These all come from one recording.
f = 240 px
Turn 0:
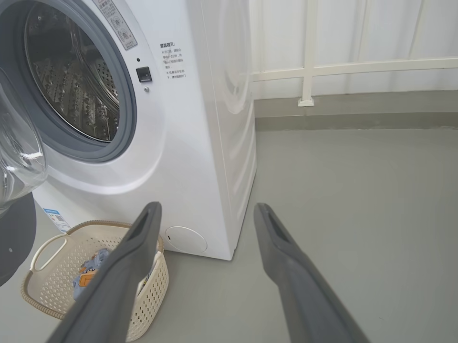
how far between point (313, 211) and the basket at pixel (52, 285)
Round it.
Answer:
72 cm
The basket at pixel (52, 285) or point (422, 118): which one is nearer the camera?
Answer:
the basket at pixel (52, 285)
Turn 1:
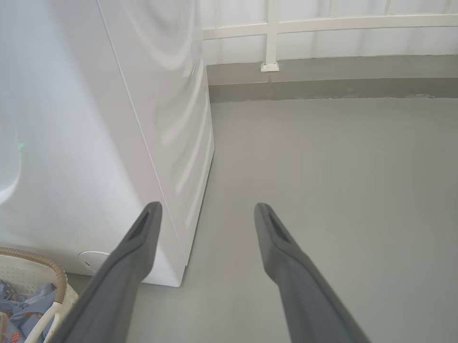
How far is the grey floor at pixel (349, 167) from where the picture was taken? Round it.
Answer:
66 cm
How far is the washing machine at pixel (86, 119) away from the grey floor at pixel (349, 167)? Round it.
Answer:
64 cm
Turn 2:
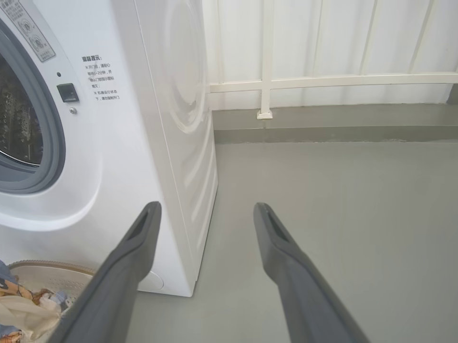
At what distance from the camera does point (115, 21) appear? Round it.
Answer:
22 cm
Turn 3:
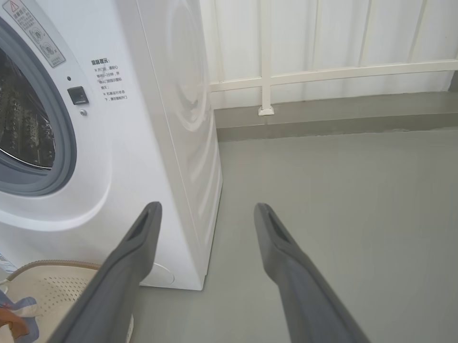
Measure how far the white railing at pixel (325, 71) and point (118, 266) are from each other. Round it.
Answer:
121 cm
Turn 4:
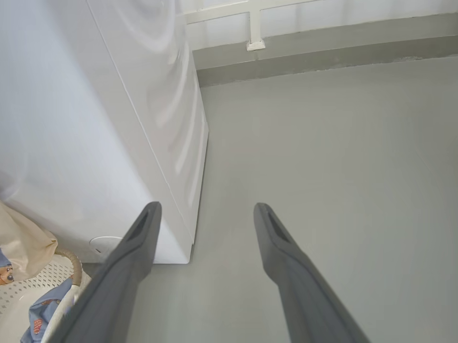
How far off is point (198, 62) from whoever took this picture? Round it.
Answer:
101 cm
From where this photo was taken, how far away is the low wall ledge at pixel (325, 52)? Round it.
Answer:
92 cm
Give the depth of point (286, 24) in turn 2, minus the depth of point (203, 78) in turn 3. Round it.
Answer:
46 cm
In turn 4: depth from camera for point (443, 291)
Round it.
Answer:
38 cm
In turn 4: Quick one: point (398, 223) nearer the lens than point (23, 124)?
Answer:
no
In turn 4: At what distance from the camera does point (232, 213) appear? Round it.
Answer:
52 cm
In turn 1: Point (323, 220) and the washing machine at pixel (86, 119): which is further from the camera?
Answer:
point (323, 220)
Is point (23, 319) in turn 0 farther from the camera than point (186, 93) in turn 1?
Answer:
yes
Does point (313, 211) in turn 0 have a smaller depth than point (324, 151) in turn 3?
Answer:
yes
